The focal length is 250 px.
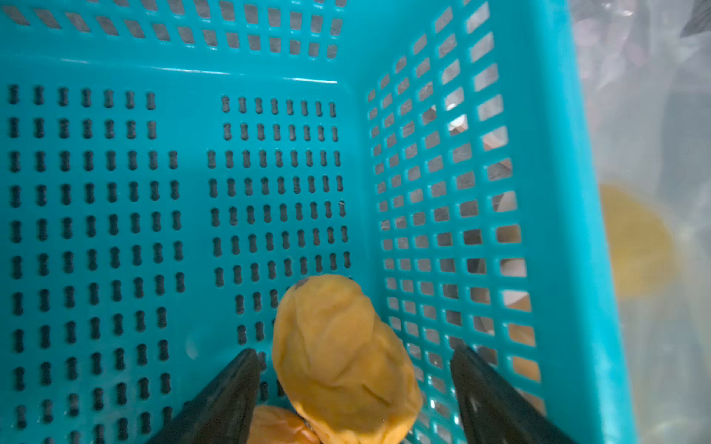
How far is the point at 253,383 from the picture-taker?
0.093 meters

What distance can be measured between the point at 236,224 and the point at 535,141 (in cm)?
13.9

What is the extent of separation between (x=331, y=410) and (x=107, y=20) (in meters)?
0.188

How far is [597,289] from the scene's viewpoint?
70 millimetres

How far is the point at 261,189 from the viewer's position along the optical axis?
144 millimetres

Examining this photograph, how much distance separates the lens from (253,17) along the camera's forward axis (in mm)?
122

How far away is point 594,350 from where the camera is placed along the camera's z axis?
2.72 inches

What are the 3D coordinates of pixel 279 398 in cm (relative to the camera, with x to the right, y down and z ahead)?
(-4.0, 9.0, 13.6)

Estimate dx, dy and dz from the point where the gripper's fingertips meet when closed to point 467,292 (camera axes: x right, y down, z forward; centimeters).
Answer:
(4.7, -2.4, 0.7)

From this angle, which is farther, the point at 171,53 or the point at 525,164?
the point at 171,53

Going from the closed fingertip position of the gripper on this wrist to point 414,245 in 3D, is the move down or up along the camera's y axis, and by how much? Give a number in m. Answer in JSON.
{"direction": "up", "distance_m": 0.040}

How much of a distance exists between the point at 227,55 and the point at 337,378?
6.23 inches

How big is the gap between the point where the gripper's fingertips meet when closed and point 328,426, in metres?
0.025

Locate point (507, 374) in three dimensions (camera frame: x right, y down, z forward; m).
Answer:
(0.056, 0.051, 0.089)

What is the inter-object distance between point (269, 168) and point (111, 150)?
7.5cm

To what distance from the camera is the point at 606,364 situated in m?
0.069

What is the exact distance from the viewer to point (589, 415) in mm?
70

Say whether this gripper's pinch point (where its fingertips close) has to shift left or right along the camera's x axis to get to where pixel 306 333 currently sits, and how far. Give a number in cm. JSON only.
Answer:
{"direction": "left", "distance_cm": 1.8}

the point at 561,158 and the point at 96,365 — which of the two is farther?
the point at 96,365

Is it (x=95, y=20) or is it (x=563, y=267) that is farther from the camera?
(x=95, y=20)

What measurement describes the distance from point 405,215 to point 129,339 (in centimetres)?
14.7

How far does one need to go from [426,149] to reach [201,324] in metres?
0.140

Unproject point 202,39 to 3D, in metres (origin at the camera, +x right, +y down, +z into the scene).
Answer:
(-0.076, -0.087, 0.125)

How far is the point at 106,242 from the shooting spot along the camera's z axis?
0.394 feet

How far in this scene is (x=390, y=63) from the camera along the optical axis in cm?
13.6
